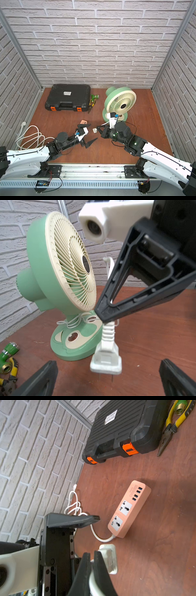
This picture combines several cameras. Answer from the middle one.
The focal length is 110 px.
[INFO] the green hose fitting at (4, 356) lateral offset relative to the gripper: Left 33.6 cm
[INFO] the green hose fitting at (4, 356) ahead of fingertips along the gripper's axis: 17.4 cm
